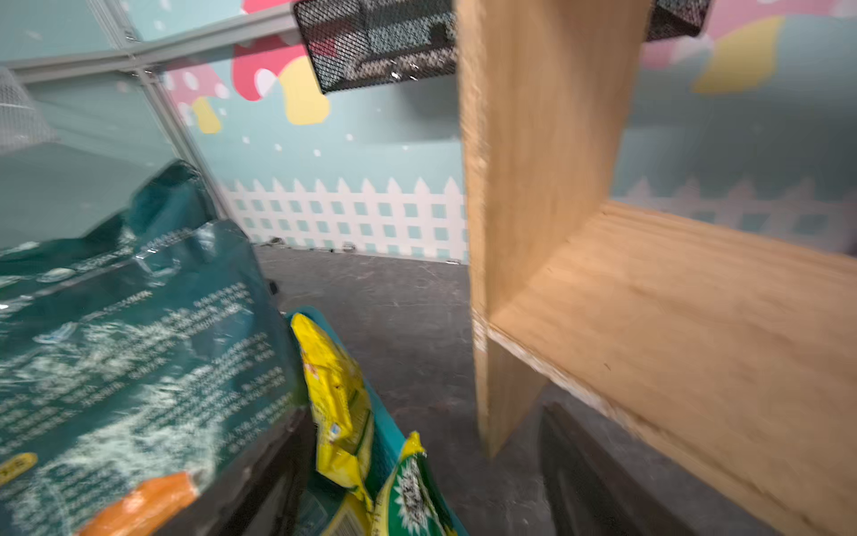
Give me the in-plane correction for aiming the gripper at the small green-and-yellow fertilizer bag at column 407, row 492. Report lengths in mm. Reply in plain English.
Answer: 11 millimetres to the left and 126 millimetres down to line up with the small green-and-yellow fertilizer bag at column 407, row 492.
distance from camera to the small green-and-yellow fertilizer bag at column 407, row 492? Report lengths in mm. Reply in plain English.
Answer: Its depth is about 195 millimetres.
